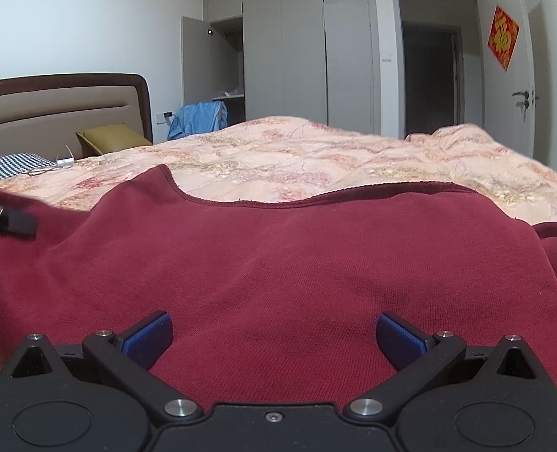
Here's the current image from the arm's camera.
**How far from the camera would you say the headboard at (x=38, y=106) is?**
approx. 1.27 m

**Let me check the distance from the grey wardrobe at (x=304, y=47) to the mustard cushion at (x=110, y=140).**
approx. 1.94 m

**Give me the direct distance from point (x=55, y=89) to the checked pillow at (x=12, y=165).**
approx. 0.74 m

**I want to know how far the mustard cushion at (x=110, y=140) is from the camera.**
approx. 1.58 m

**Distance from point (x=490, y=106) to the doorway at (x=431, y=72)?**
approx. 1.76 m

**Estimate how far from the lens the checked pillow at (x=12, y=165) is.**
approx. 0.93 m

